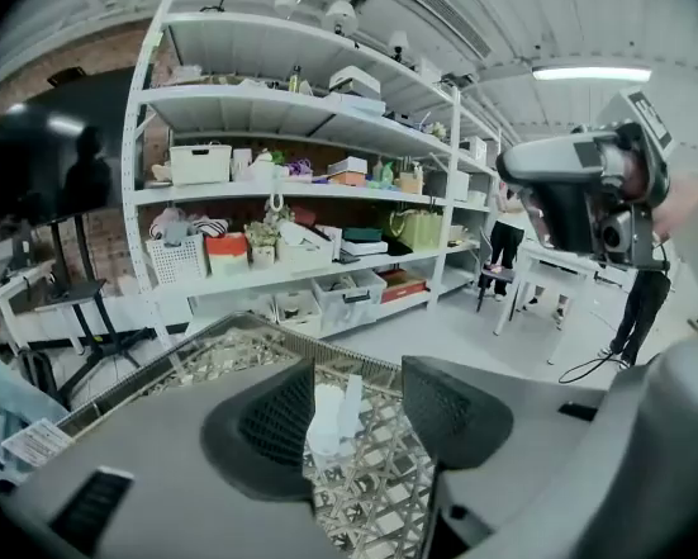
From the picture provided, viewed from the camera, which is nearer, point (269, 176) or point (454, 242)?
point (269, 176)

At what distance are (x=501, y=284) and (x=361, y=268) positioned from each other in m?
1.910

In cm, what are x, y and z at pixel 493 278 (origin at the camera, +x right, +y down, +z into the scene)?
(132.0, 0.8, 149.1)

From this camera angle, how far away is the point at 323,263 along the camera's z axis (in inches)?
38.57

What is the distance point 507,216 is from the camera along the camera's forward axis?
1.641 meters

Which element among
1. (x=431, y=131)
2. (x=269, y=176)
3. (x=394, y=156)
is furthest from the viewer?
(x=394, y=156)

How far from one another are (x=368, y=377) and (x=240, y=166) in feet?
3.122

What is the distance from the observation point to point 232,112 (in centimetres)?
68.3

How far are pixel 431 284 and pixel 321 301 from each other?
1.121m

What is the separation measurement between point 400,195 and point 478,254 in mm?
1720

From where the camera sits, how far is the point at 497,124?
2.046 metres

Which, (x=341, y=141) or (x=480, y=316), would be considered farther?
(x=480, y=316)

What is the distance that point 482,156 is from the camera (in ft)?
4.872

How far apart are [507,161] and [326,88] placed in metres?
1.693

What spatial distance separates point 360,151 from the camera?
1.468 metres

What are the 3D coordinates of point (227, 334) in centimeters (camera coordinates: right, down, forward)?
(-30.7, 14.1, 43.9)

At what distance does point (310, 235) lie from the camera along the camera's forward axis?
2.966ft

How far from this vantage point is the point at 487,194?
6.151ft

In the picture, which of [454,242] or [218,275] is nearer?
[218,275]

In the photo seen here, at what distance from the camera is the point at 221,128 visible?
2.889ft

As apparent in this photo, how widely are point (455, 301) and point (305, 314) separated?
5.213 ft

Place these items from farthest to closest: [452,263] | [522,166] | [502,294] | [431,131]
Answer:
[452,263] > [502,294] > [431,131] > [522,166]

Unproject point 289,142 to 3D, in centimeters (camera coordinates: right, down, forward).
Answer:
(-45.8, -100.9, 119.7)
